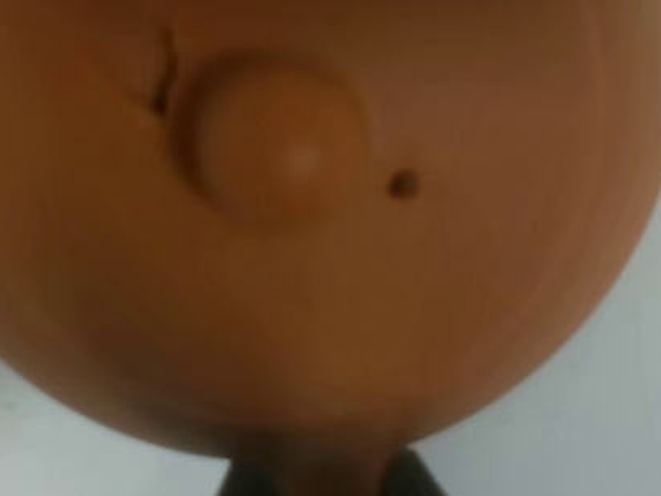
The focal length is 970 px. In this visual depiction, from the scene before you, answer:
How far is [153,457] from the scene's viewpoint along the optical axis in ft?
0.94

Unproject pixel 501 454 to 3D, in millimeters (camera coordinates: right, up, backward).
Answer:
(79, -96, -459)

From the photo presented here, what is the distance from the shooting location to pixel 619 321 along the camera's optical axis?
0.43 m

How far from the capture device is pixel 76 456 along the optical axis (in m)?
0.25

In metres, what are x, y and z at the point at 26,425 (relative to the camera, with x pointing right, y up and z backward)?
(-0.071, -0.042, -0.227)

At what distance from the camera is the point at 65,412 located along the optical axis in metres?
0.24

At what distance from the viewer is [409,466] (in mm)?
110

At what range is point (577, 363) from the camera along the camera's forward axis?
0.44 meters

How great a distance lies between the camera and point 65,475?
0.828ft

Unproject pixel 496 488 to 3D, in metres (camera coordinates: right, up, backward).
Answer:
(0.077, -0.112, -0.461)

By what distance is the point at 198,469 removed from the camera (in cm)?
32.0

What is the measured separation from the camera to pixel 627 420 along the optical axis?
42.9cm
